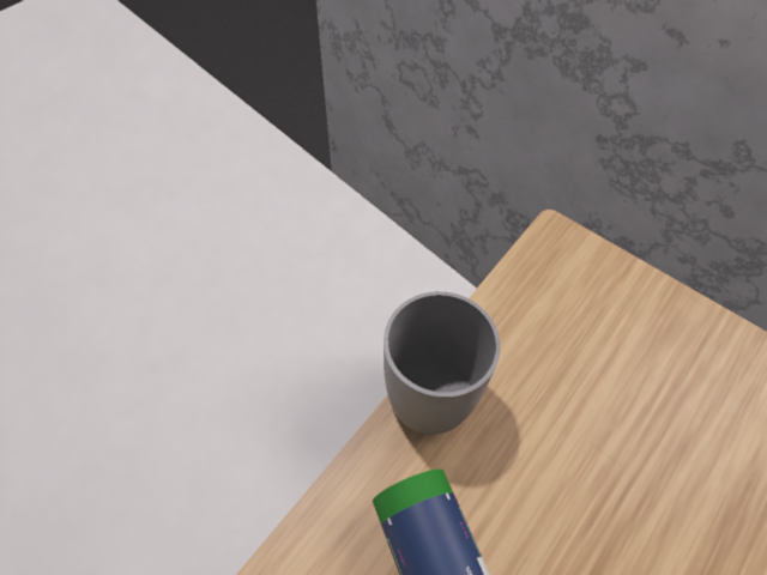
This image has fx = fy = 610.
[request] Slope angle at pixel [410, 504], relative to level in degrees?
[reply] about 15 deg
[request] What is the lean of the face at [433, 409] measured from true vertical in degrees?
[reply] about 1 deg
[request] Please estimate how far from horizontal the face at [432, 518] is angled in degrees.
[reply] about 6 deg
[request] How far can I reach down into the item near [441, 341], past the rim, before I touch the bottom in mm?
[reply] about 78 mm
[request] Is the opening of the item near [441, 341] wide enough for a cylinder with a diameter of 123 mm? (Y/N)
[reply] N
